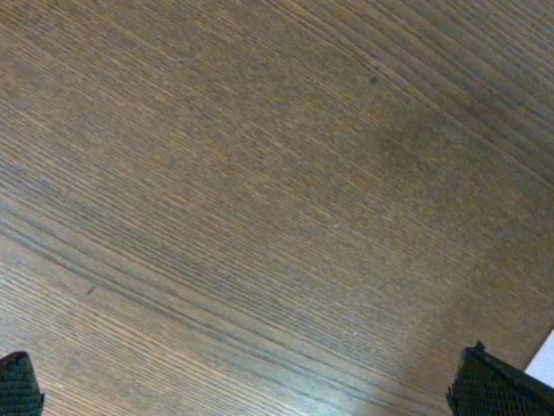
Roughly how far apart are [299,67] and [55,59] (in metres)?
0.117

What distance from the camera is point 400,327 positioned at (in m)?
0.240

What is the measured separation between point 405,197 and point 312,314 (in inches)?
3.12

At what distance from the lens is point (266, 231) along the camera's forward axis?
22.3 centimetres

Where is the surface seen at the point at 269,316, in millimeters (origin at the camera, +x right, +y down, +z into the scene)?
(-5, 58, 229)

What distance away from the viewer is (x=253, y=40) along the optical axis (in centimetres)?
21.2

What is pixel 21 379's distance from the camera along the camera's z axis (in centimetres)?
8.4

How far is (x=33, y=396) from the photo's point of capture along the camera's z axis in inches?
3.51

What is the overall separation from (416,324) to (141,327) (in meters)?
0.149

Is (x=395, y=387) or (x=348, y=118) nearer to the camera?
(x=348, y=118)

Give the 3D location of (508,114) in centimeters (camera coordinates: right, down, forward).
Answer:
(12.1, -4.9, 23.5)

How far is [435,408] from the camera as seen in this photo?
9.83 inches

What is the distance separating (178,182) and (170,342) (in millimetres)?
84

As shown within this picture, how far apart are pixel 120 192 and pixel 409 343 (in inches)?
6.93

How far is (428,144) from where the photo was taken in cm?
23.1

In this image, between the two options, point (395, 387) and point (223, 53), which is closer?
point (223, 53)

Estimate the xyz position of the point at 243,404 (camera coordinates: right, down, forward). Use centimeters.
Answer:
(-1.8, 10.8, 23.3)

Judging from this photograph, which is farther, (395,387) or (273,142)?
(395,387)

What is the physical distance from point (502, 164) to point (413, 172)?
0.050m

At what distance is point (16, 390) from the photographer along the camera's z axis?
82 millimetres

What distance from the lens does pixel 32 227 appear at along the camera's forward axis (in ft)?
0.676
